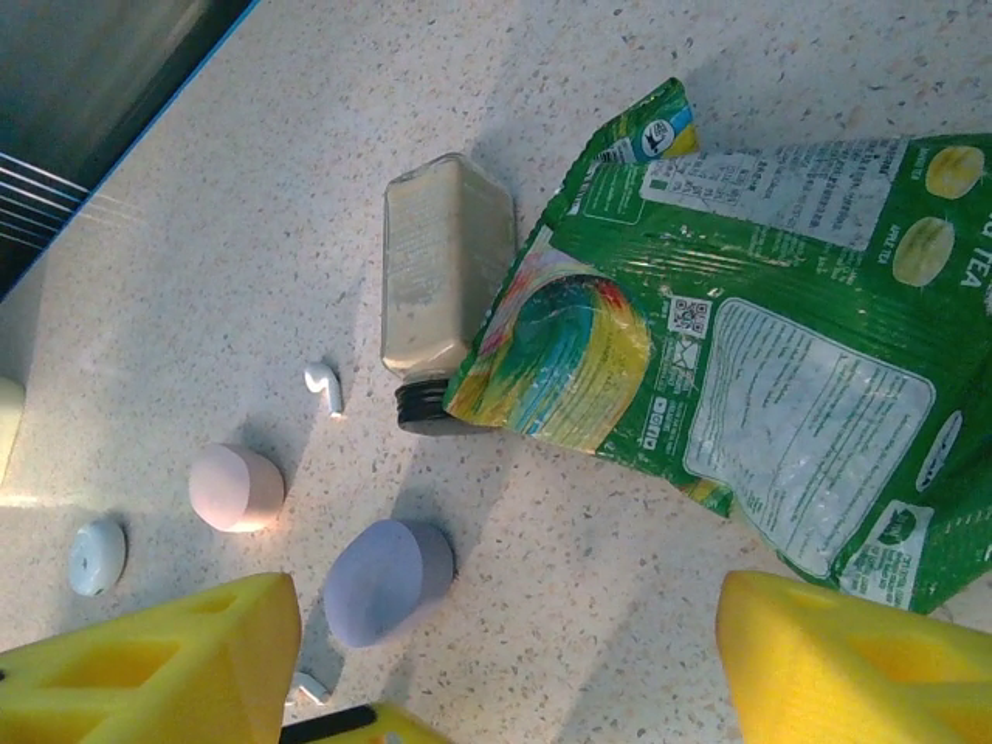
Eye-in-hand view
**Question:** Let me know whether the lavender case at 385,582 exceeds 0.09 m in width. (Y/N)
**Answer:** N

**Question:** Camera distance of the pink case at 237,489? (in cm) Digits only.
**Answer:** 30.5

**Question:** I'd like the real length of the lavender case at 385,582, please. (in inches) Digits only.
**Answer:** 2.4

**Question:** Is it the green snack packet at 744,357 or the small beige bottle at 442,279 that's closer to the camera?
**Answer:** green snack packet

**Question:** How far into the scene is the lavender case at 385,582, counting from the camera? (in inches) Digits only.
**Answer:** 9.3

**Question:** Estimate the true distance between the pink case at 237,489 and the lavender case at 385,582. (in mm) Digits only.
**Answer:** 114

